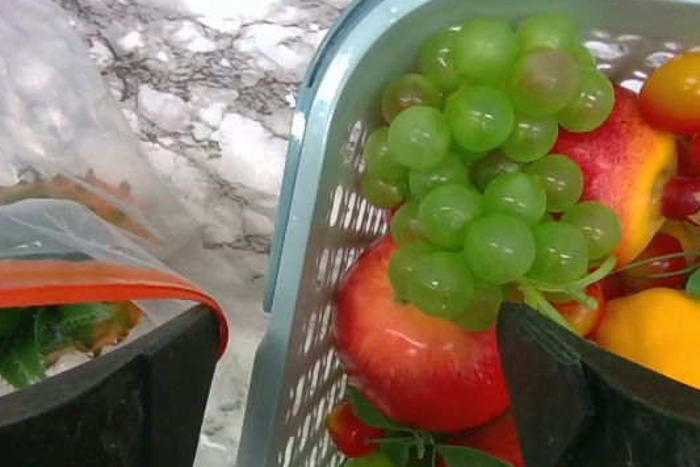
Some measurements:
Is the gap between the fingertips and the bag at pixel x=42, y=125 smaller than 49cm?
Yes

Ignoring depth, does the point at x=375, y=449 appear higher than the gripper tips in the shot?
No.

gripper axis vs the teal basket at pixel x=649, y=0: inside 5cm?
No

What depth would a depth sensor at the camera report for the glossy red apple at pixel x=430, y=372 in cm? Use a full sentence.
The glossy red apple at pixel x=430, y=372 is at a depth of 16.9cm.

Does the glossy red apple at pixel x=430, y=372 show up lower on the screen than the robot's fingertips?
Yes.

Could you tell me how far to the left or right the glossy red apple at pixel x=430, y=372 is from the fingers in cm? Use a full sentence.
Centering the tool tip on the glossy red apple at pixel x=430, y=372 calls for a sideways translation of 2.2cm to the right.

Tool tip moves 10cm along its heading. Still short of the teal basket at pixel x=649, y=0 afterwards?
No

